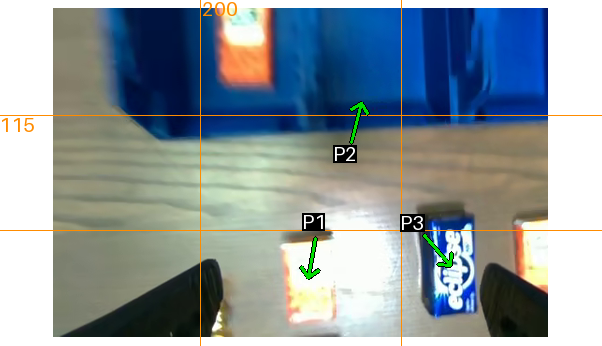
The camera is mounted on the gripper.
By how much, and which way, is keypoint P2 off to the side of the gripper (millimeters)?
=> 2 mm to the right
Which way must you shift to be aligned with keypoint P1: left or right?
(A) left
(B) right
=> (A) left
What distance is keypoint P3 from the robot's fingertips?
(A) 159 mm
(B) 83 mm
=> (A) 159 mm
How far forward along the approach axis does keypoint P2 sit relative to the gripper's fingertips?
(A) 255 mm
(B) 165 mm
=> (B) 165 mm
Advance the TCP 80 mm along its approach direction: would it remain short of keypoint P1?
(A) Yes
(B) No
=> (A) Yes
